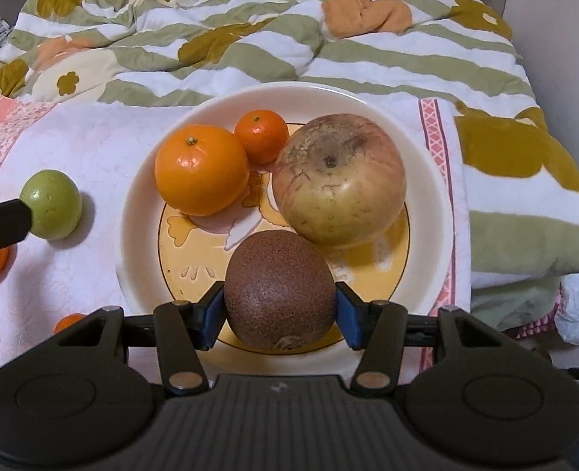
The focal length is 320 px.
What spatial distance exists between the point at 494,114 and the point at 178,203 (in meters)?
0.560

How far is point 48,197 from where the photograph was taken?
18.3cm

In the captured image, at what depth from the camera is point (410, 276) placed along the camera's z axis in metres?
0.175

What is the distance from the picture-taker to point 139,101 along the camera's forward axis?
21.32 inches

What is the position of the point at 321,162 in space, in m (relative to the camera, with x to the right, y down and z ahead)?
(0.016, -0.035, 0.153)

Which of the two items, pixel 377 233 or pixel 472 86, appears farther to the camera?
pixel 472 86

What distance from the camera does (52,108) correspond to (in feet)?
1.053

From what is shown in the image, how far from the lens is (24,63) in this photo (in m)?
0.628

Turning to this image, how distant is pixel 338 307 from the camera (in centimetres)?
12.9

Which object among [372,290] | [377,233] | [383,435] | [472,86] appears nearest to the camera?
[383,435]

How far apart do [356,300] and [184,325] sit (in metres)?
0.062

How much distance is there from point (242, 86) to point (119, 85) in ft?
1.032

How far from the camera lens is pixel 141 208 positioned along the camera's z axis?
195 millimetres

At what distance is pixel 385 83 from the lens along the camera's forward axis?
51.7 cm

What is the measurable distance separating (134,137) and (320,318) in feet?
0.768

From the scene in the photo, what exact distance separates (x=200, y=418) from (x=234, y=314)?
7.6 cm

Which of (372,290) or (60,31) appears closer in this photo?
(372,290)

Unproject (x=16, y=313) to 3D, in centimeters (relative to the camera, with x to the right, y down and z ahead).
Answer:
(-22.7, 7.2, 18.9)

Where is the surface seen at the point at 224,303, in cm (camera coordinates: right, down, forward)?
(-2.7, 2.8, 13.0)

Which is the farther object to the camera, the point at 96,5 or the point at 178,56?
the point at 96,5

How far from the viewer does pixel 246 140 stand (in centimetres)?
20.3

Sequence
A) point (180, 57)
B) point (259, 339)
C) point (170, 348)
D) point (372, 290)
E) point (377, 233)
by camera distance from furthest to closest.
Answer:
point (180, 57)
point (372, 290)
point (377, 233)
point (259, 339)
point (170, 348)

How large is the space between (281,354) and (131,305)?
86 mm
